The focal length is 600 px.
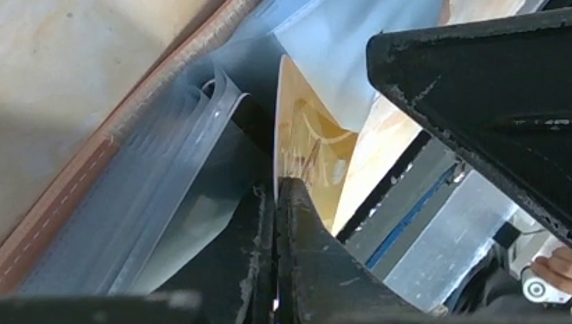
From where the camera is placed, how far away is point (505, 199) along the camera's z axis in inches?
26.16

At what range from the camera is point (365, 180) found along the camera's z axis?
27.8 cm

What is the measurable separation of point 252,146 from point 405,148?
0.16m

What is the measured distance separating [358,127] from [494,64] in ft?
0.20

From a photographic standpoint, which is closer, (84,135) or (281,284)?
(281,284)

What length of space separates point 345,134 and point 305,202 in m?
0.06

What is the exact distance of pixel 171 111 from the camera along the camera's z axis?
0.409ft

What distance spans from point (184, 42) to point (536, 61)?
0.254ft

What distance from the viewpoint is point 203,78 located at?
129 millimetres

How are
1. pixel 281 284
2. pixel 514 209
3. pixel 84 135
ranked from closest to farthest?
pixel 281 284 → pixel 84 135 → pixel 514 209

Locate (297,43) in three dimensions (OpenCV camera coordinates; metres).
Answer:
(0.003, -0.028, 0.141)

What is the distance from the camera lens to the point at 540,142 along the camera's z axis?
134 millimetres

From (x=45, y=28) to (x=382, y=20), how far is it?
3.73 inches

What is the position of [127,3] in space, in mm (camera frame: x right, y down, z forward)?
(-29, -29, 106)

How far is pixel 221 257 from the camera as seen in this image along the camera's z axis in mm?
95

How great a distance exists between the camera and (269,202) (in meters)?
0.13

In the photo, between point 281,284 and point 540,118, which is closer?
point 281,284

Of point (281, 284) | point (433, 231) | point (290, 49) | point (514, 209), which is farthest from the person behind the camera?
point (514, 209)

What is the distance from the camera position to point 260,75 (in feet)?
0.45

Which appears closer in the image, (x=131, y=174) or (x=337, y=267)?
(x=337, y=267)

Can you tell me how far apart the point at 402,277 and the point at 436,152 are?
0.528ft

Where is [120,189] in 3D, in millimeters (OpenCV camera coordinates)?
(-34, 6, 124)

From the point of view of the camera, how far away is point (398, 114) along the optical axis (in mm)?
256
